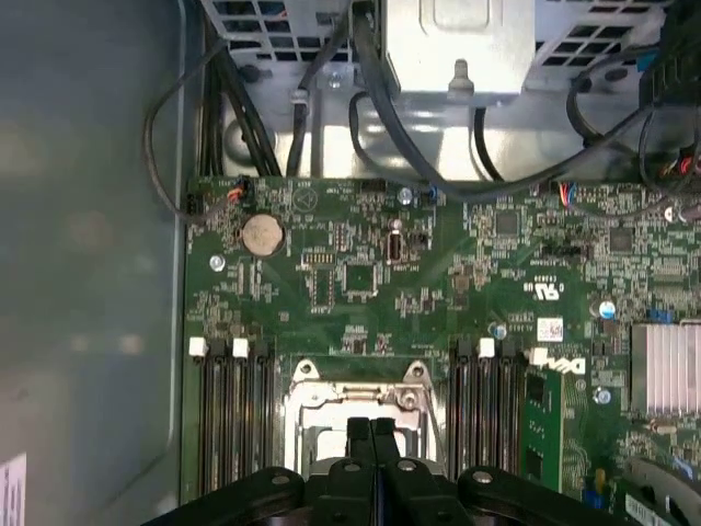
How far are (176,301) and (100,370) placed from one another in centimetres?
6.5

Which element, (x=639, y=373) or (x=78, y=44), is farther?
(x=639, y=373)

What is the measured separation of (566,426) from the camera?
216mm

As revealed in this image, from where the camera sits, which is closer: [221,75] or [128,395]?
[128,395]

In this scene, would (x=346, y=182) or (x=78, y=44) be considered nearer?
(x=78, y=44)

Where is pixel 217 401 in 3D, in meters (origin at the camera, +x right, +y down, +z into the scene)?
(-0.065, 0.067, 0.216)

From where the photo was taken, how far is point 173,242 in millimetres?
212

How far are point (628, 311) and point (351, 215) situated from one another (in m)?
0.148

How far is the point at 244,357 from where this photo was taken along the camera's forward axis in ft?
0.673

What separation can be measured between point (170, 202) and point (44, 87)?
7.1 cm

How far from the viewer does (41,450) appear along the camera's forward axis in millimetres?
124

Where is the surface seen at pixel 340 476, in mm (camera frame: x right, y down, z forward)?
(-2, 52, 107)

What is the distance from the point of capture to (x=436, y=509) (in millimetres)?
88

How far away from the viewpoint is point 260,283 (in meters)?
0.219

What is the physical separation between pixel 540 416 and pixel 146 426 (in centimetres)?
17.4

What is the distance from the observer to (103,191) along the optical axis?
0.503 ft

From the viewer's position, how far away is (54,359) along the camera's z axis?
0.129 meters

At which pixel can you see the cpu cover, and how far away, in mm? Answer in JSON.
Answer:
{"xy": [356, 384], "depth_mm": 212}
